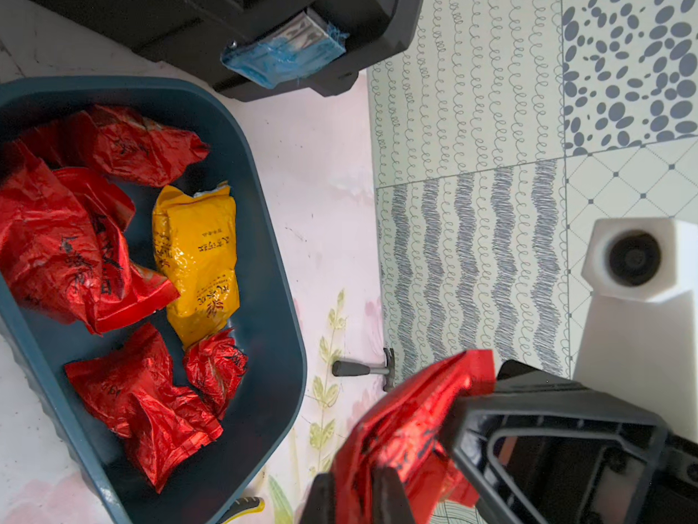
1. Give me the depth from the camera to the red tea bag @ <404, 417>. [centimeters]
About 9.9 cm
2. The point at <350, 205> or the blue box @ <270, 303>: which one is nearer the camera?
The blue box @ <270, 303>
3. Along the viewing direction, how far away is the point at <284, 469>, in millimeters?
About 385 mm
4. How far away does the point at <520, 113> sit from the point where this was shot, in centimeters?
About 55.1 cm
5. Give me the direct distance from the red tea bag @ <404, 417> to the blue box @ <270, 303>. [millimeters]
About 225 mm
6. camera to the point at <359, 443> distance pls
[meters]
About 0.091 m
